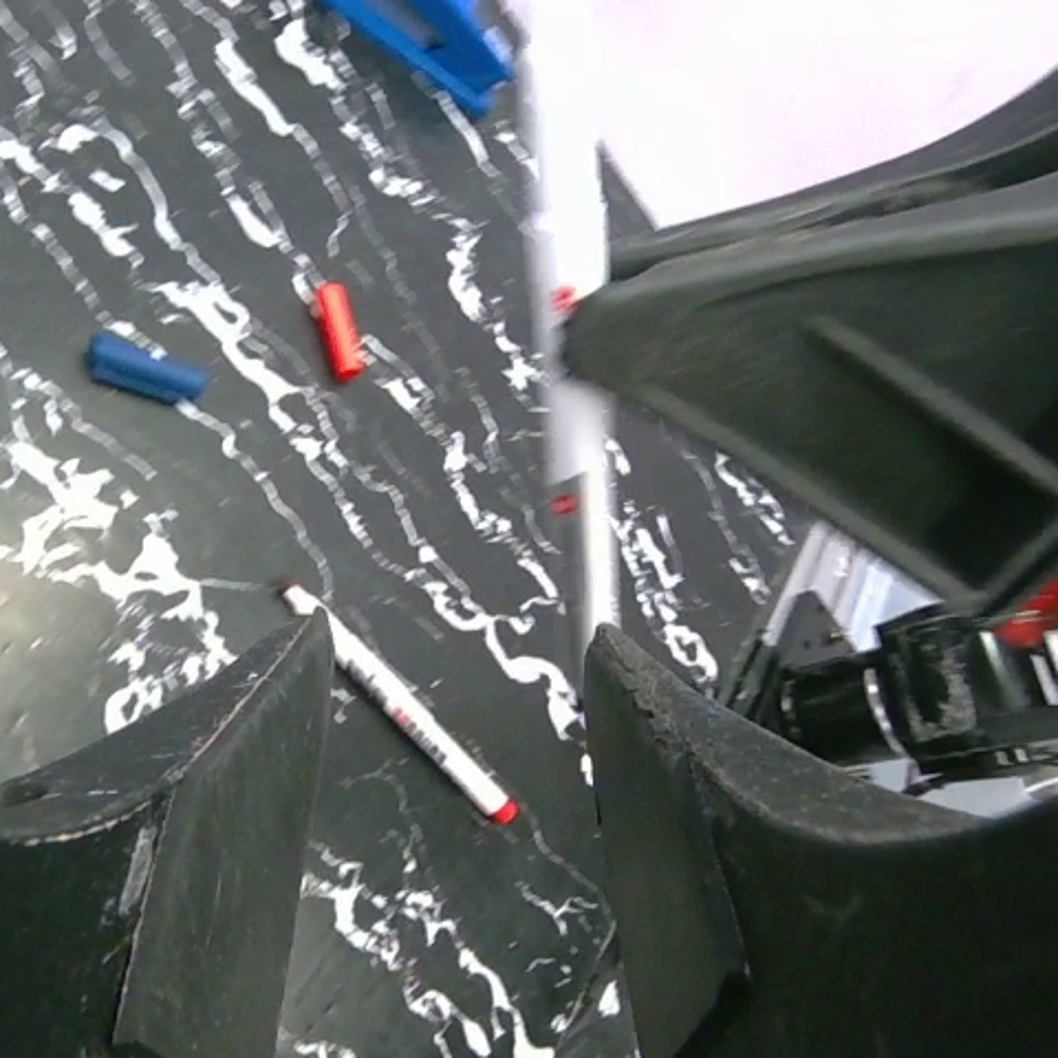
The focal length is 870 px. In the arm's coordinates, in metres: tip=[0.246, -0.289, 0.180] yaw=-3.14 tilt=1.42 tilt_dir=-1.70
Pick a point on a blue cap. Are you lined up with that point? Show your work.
Blue cap: pixel (144, 366)
Spot straight below the gripper: (107, 796)
Gap right in the picture ≈ -0.022 m (measured in the arm's xy plane; from this camera angle, the point appears right of the landing spot)
Gap up in the picture ≈ 0.148 m
Picture right, in the arm's axes = (cos(yaw), sin(yaw)) = (cos(-3.14), sin(-3.14)) = (-1.000, -0.002)
Picture up, in the arm's axes = (-sin(yaw), cos(yaw)) = (0.002, -1.000)
Move = gap right · picture right + gap up · picture up = -0.022 · (-1.000, -0.002) + 0.148 · (0.002, -1.000) = (0.022, -0.148) m
Goal = tip + move = (0.246, -0.289) + (0.022, -0.148) = (0.268, -0.437) m
Distance to move = √(0.022² + (-0.148)²) = 0.150 m
Lined up (within 0.02 m)? 0.150 ≥ 0.02, so no
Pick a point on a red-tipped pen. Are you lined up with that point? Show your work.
Red-tipped pen: pixel (400, 708)
Spot straight below the gripper: (107, 796)
Gap right in the picture ≈ 0.100 m
Gap up in the picture ≈ 0.046 m
Picture right, in the arm's axes = (cos(yaw), sin(yaw)) = (cos(-3.14), sin(-3.14)) = (-1.000, -0.002)
Picture up, in the arm's axes = (-sin(yaw), cos(yaw)) = (0.002, -1.000)
Move = gap right · picture right + gap up · picture up = 0.100 · (-1.000, -0.002) + 0.046 · (0.002, -1.000) = (-0.100, -0.046) m
Goal = tip + move = (0.246, -0.289) + (-0.100, -0.046) = (0.146, -0.335) m
Distance to move = √((-0.100)² + (-0.046)²) = 0.110 m
Lined up (within 0.02 m)? 0.110 ≥ 0.02, so no
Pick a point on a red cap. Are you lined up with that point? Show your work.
Red cap: pixel (340, 329)
Spot straight below the gripper: (107, 796)
Gap right in the picture ≈ 0.055 m
Gap up in the picture ≈ 0.208 m
Picture right, in the arm's axes = (cos(yaw), sin(yaw)) = (cos(-3.14), sin(-3.14)) = (-1.000, -0.002)
Picture up, in the arm's axes = (-sin(yaw), cos(yaw)) = (0.002, -1.000)
Move = gap right · picture right + gap up · picture up = 0.055 · (-1.000, -0.002) + 0.208 · (0.002, -1.000) = (-0.055, -0.208) m
Goal = tip + move = (0.246, -0.289) + (-0.055, -0.208) = (0.191, -0.497) m
Distance to move = √((-0.055)² + (-0.208)²) = 0.215 m
Lined up (within 0.02 m)? 0.215 ≥ 0.02, so no
